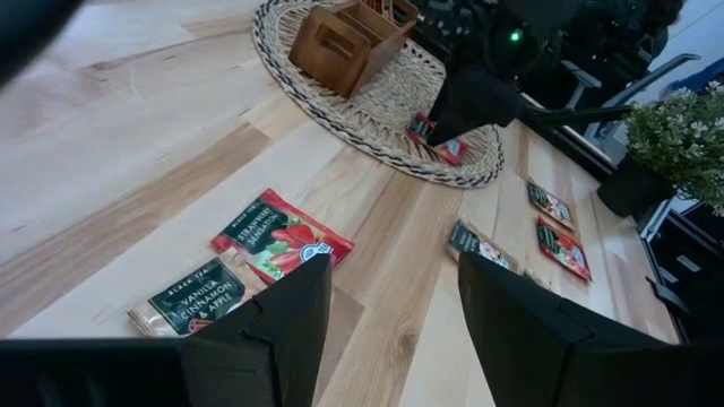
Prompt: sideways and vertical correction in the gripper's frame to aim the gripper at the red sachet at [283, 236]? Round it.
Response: left: 7 centimetres / down: 5 centimetres

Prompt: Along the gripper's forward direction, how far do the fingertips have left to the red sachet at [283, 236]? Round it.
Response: roughly 13 centimetres

